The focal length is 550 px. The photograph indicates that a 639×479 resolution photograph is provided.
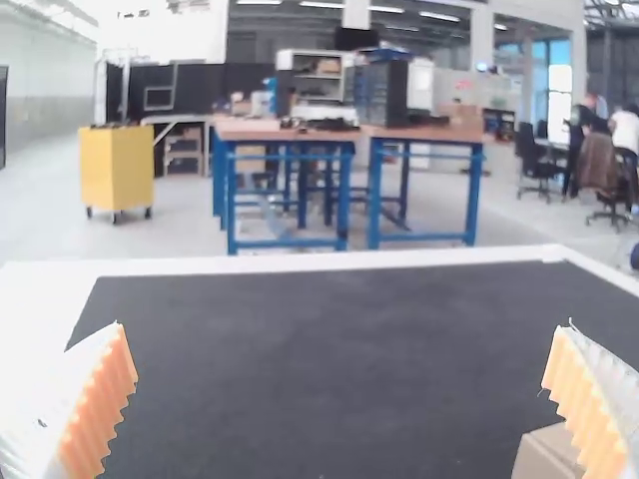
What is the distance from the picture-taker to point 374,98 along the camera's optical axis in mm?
3176

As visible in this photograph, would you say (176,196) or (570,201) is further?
(570,201)

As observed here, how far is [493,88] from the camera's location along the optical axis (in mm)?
7208

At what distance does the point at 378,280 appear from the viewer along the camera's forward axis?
99.0 centimetres

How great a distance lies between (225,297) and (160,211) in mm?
4226

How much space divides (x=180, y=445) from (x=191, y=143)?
625.7 cm

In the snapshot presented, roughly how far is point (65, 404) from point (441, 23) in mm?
8392

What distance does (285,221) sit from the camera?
4.32 m

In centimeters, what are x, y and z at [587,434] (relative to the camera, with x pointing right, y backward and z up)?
(5.1, -9.8, -3.9)

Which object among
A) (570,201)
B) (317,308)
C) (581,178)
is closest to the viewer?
(317,308)

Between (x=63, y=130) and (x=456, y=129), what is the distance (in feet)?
19.50

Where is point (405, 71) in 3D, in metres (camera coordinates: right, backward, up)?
(0.351, -3.000, 1.018)

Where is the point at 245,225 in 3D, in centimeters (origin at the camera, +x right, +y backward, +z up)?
(-74.9, -411.4, 18.3)

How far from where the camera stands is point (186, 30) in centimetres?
675.3

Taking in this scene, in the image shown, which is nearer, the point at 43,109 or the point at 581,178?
the point at 581,178

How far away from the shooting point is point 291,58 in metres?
5.17

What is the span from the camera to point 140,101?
6361 millimetres

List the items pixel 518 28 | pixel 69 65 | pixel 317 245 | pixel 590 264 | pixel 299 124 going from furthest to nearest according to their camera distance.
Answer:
1. pixel 518 28
2. pixel 69 65
3. pixel 317 245
4. pixel 299 124
5. pixel 590 264

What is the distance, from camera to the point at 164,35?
265.48 inches

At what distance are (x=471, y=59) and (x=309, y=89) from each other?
3.35 metres

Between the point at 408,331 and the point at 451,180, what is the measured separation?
6091 millimetres

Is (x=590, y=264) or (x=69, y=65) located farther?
(x=69, y=65)

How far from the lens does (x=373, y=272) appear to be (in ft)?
3.39
